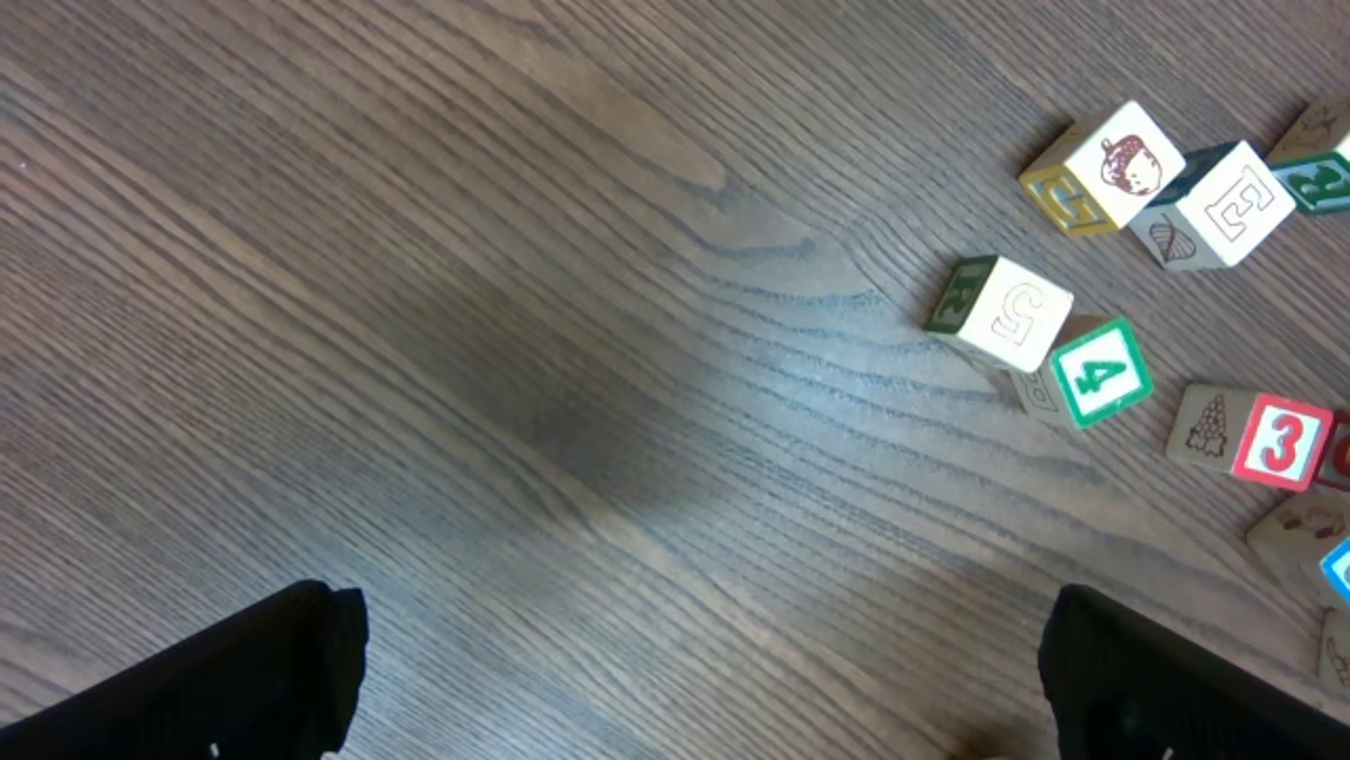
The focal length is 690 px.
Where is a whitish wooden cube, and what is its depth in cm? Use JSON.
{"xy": [1226, 203], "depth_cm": 22.5}
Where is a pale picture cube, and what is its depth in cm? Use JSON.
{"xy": [1112, 159], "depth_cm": 22.2}
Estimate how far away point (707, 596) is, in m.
0.262
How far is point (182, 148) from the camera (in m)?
0.234
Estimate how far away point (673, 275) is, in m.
0.249
